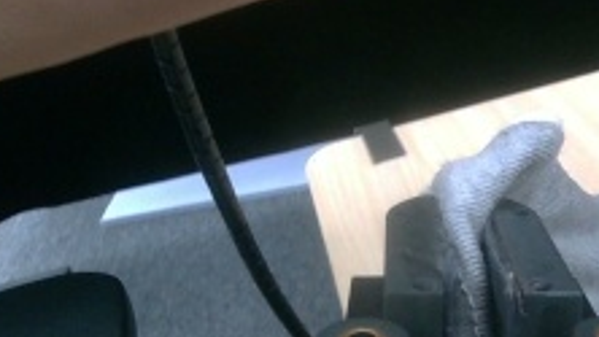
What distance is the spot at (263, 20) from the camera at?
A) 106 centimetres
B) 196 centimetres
A

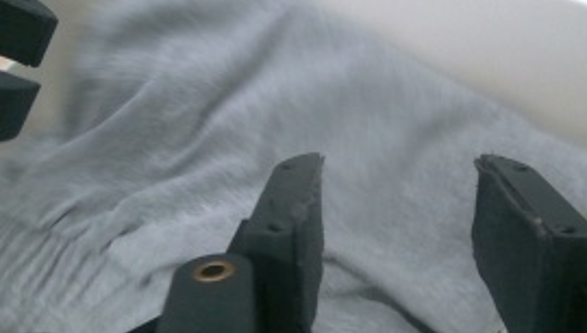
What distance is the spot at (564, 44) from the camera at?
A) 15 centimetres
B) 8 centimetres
A

